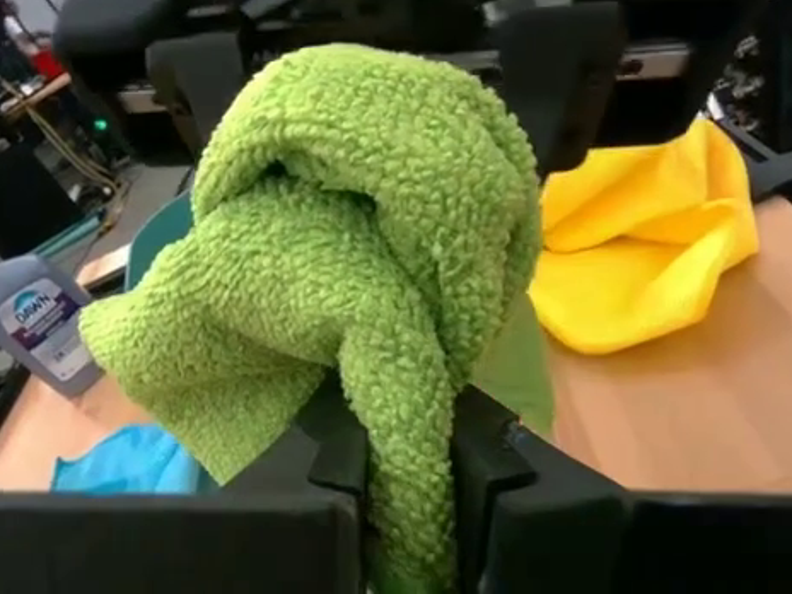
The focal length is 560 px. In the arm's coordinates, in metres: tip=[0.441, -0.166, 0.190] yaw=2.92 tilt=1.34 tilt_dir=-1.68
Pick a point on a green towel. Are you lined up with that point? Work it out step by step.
Green towel: pixel (352, 262)
Where the gripper would land if lowered vertically: (386, 389)
Gap right in the image ≈ 0.008 m, after correcting for the viewing angle (in raw pixels, the point is left of the landing spot)
Gap up in the image ≈ -0.008 m, after correcting for the viewing angle (in raw pixels, the point is above the landing spot)
Image right, in the arm's axes = (cos(yaw), sin(yaw)) = (cos(2.92), sin(2.92)) = (-0.976, 0.220)
Image up, in the arm's axes = (-sin(yaw), cos(yaw)) = (-0.220, -0.976)
Move = gap right · image right + gap up · image up = 0.008 · (-0.976, 0.220) + (-0.008) · (-0.220, -0.976) = (-0.006, 0.010) m
Target = tip + move = (0.441, -0.166) + (-0.006, 0.010) = (0.435, -0.156) m
Distance to move = √((-0.006)² + 0.010²) = 0.012 m
Lined up (within 0.02 m)? 0.012 < 0.02, so yes
